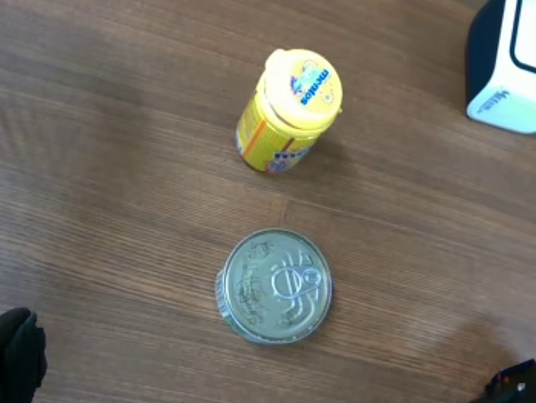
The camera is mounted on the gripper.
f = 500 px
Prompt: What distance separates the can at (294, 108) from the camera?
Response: 31.1 cm

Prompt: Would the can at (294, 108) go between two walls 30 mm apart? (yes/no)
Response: no

